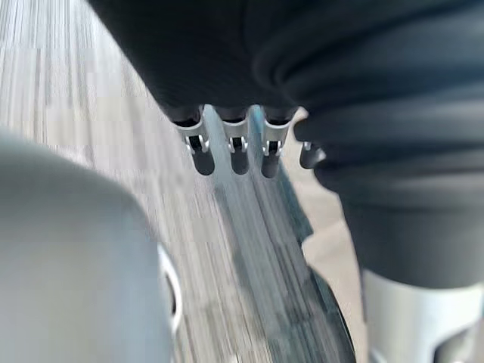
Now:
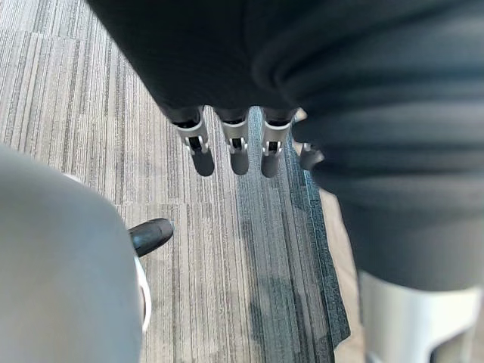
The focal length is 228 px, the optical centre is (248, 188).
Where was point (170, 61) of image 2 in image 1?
on the gripper
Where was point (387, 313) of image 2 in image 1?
on the gripper
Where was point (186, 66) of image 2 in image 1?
on the gripper
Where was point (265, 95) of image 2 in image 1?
on the gripper
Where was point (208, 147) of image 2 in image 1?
on the gripper
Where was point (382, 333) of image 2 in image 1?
on the gripper
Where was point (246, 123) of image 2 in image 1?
on the gripper
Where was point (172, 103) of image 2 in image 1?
on the gripper
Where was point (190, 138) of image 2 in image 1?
on the gripper
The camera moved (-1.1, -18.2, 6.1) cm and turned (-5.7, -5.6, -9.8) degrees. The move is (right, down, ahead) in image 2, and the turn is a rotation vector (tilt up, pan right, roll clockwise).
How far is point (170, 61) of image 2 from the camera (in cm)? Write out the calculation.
Match in image 1: it moves with the camera, so can't triangulate
Depth by eye: about 7.0 cm
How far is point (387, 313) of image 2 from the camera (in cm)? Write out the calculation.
Match in image 1: it moves with the camera, so can't triangulate
Depth by eye: about 6.6 cm
